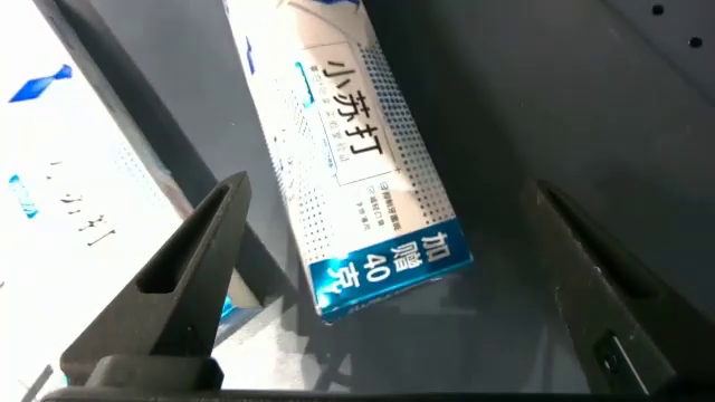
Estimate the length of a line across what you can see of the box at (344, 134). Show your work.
Actual size ~ 5.4 cm
Edge pixels: (272, 163), (407, 110)
Size in the image = sqrt((407 - 272)**2 + (163 - 110)**2) = 145 px
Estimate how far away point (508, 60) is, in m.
0.187
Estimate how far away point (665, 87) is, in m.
0.175
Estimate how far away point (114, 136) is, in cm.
14.5
